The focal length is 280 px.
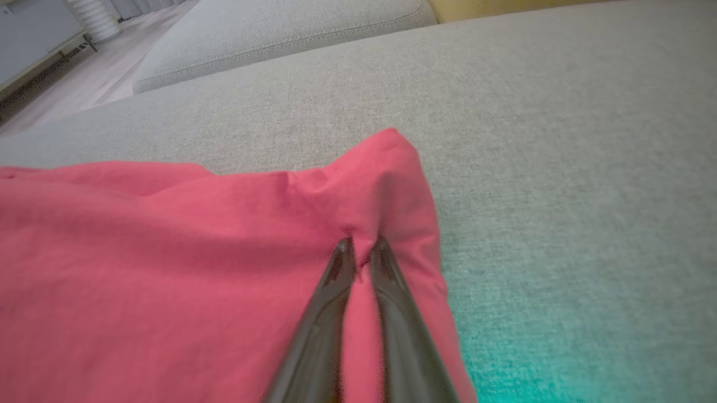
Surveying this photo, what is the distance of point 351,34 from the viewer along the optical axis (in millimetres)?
420

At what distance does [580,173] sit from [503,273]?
0.061 meters

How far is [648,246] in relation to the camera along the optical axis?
93mm

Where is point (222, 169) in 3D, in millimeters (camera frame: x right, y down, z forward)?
(-76, -30, 154)

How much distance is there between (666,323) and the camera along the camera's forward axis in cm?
7.9

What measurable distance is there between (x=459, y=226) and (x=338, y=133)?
0.284 ft

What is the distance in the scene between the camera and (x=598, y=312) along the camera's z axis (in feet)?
0.277

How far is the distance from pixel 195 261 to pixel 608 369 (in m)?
0.134

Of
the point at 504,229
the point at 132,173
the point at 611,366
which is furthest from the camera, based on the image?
the point at 132,173

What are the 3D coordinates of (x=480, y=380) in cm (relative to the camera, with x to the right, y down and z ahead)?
(3.5, 4.5, 7.8)

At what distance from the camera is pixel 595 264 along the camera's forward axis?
3.64 inches

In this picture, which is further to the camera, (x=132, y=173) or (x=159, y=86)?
(x=159, y=86)

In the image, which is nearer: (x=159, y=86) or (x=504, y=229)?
(x=504, y=229)

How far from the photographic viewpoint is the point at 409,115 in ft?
0.509

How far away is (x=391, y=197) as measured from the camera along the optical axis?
94 mm

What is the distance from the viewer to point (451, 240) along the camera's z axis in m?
0.105

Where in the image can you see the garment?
(168, 269)

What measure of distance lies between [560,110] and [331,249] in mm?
138
